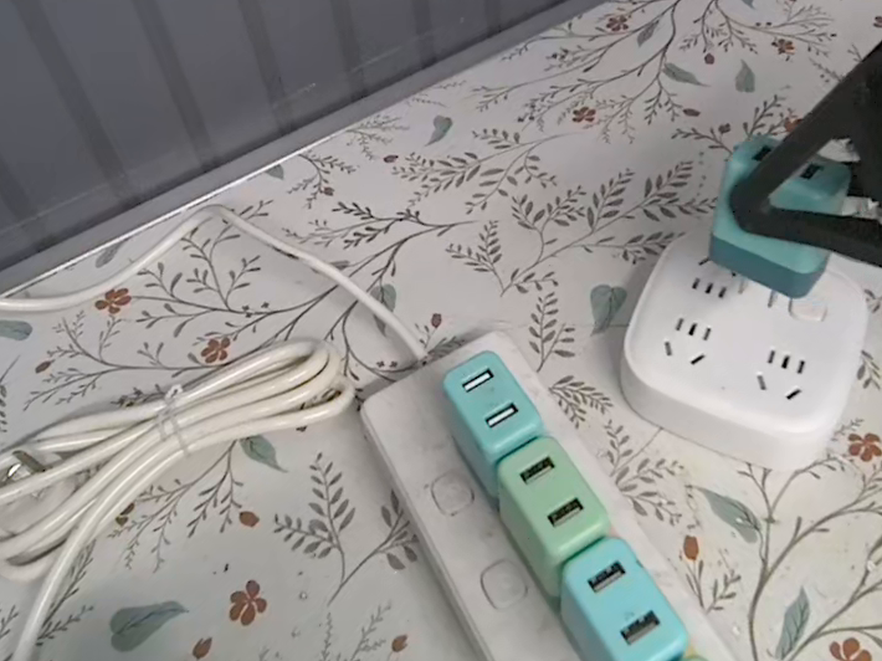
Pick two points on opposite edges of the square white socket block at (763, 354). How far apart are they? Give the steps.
Actual size ≈ 10.0 cm
Endpoints: (626, 330), (857, 372)
Size in pixels = √((857 − 626)² + (372 − 330)²) = 235 px
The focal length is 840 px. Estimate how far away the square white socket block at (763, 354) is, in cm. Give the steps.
Distance = focal length × actual size ÷ size in pixels = 840 × 10.0 ÷ 235 = 35.7 cm
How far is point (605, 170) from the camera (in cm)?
49.8
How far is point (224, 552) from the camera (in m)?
0.377
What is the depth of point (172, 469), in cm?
40.6
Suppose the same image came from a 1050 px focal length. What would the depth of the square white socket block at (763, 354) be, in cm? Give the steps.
Distance = focal length × actual size ÷ size in pixels = 1050 × 10.0 ÷ 235 = 44.7 cm
